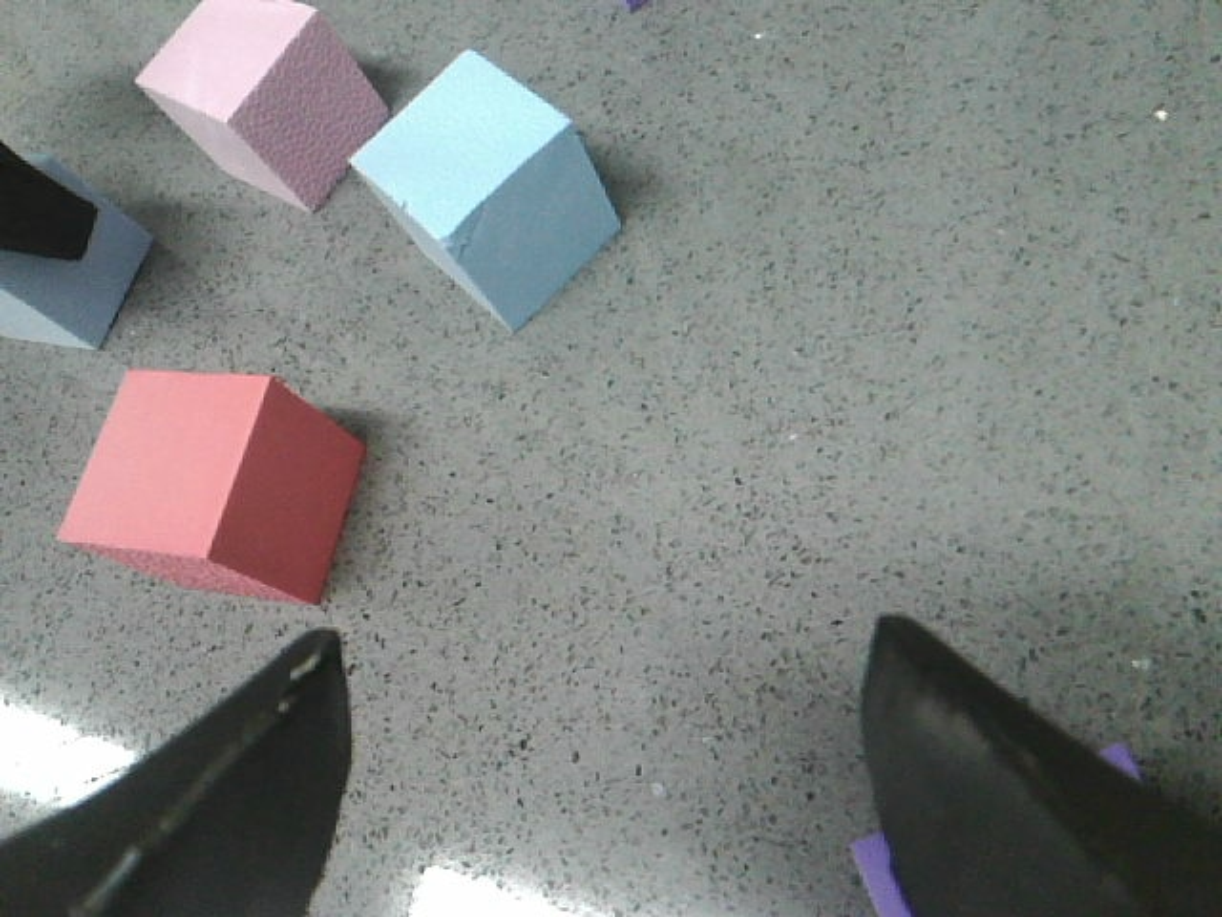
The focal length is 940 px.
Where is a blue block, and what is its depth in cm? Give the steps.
Location: (485, 172)
Endpoints: (413, 102), (579, 268)
Size in the image = √((579 - 413)² + (268 - 102)²) = 235 px
Real size ≈ 8.2 cm
Depth = focal length · real size / size in the image = 940 · 8.2 / 235 = 32.8 cm
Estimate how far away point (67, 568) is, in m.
0.377
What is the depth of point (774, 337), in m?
0.326
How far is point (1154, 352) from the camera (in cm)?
28.7
